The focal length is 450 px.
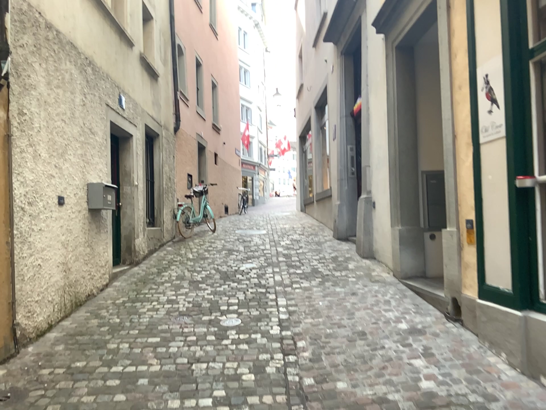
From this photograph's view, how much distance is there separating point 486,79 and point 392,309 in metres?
2.11

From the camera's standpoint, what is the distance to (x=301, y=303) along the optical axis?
14.8 feet

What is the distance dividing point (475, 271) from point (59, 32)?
13.9 feet

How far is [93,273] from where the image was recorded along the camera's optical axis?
499 centimetres

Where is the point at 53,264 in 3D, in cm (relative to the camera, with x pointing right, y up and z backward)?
(-191, -53, -405)

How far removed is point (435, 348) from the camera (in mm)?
3209

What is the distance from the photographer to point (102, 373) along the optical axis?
3.03 m

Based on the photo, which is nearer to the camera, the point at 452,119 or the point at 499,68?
the point at 499,68

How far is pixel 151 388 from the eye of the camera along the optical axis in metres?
2.83

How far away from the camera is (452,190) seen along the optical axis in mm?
3678

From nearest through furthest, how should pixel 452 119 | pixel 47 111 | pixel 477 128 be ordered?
pixel 477 128 < pixel 452 119 < pixel 47 111

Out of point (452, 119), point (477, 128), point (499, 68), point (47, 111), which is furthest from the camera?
point (47, 111)

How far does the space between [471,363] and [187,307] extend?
8.54 ft

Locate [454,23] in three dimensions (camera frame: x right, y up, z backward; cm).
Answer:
(148, 144, -362)

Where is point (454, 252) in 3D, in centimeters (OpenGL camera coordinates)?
(151, -38, -369)

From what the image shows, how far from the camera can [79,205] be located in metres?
4.66

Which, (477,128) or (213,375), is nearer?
(213,375)

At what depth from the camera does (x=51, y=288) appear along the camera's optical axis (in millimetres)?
3990

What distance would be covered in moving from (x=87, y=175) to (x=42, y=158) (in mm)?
1015

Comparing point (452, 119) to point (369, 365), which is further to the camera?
point (452, 119)

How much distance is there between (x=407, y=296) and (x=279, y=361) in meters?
1.89

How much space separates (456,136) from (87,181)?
370 centimetres

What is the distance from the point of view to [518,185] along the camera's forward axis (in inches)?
111
